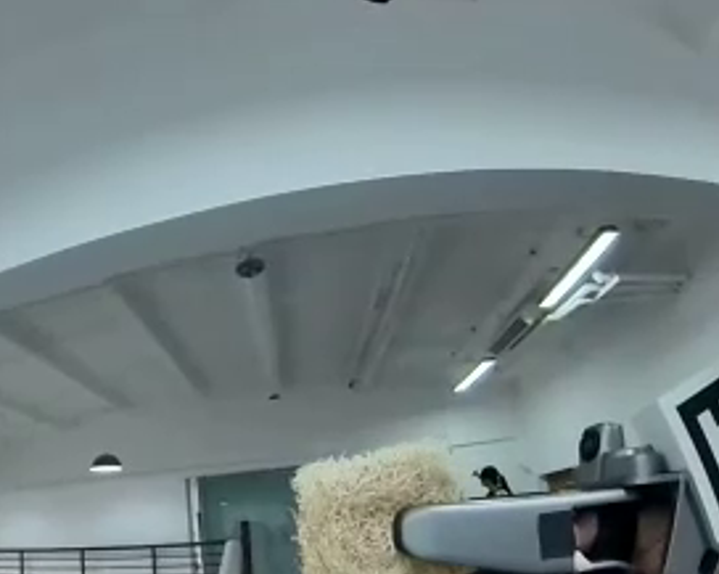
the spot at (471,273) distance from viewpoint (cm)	480
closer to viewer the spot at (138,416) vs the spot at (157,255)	spot at (157,255)
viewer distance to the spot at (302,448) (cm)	621
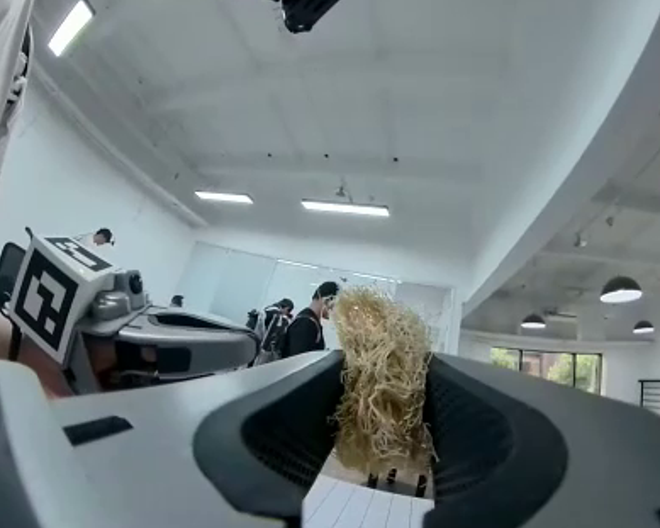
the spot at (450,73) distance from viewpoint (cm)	192
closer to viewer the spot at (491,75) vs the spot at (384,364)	spot at (384,364)
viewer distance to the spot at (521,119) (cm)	147
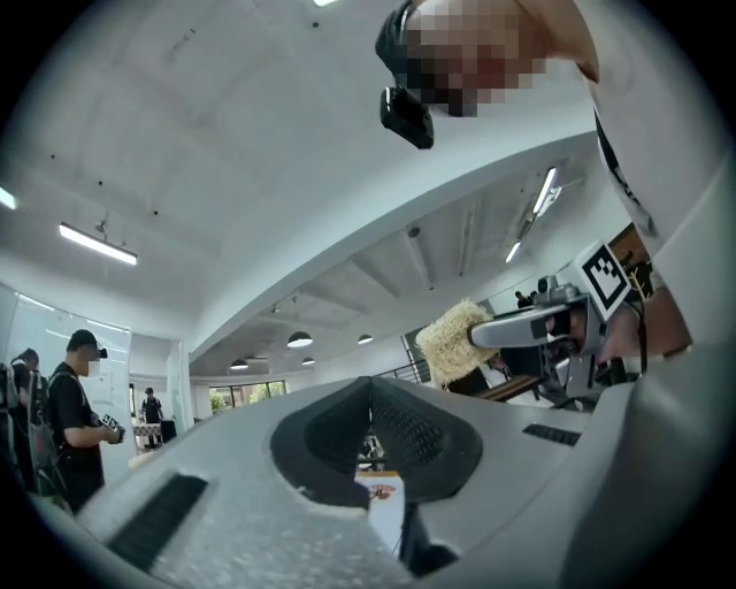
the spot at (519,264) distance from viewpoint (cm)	522
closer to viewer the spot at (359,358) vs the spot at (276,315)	spot at (276,315)
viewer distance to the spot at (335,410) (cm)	8
